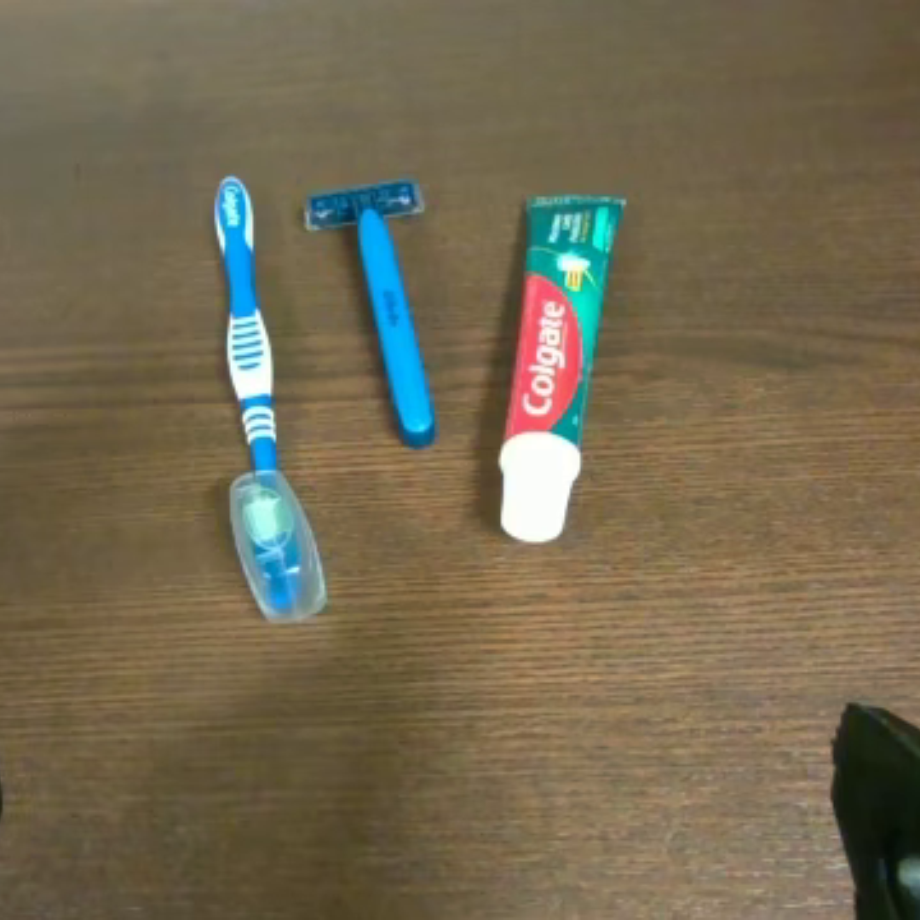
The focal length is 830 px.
Question: Seen from the wrist camera, should the robot steer its gripper right or left to approach the toothpaste tube?
Answer: right

Question: If someone wants to set a spoon beside the toothpaste tube on the side opposite the gripper, which side, left or right, in the camera's view should they use?
Answer: right

